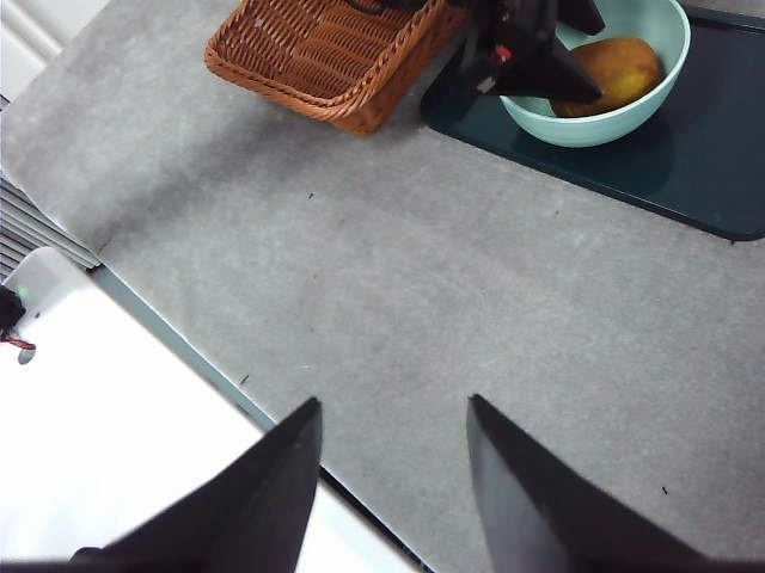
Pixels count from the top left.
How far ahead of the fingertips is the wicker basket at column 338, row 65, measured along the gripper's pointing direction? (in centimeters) 42.8 cm
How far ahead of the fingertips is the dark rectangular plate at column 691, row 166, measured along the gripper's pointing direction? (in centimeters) 24.3 cm
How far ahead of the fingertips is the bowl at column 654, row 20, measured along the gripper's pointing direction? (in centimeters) 28.3 cm
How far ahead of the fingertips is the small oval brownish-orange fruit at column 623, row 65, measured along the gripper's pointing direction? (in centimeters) 26.0 cm
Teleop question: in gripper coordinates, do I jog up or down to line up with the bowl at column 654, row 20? Up
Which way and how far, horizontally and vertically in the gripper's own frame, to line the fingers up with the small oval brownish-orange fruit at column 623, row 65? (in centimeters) 14.4 cm to the right / 7.8 cm up
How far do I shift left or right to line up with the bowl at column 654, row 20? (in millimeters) 169 mm to the right
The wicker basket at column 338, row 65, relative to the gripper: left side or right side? Left
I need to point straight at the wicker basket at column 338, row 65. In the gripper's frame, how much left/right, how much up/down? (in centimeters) 4.8 cm to the left / 8.1 cm up
